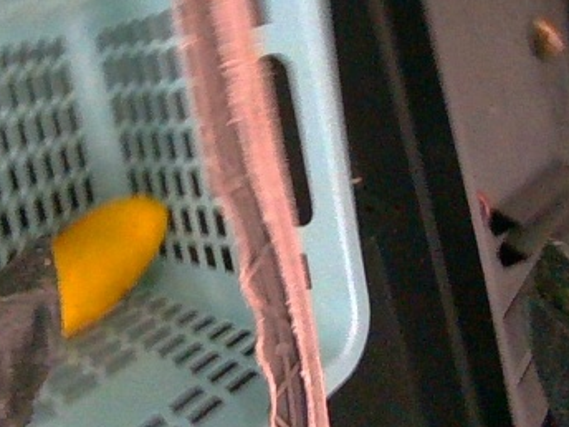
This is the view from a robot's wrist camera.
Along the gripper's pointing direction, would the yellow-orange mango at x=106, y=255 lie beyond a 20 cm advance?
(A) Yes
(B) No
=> (A)
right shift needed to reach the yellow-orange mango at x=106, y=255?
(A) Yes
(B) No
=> (B)
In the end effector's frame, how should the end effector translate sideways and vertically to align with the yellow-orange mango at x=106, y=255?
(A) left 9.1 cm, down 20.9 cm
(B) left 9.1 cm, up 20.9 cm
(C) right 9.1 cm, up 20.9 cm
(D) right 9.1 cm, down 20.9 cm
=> (A)
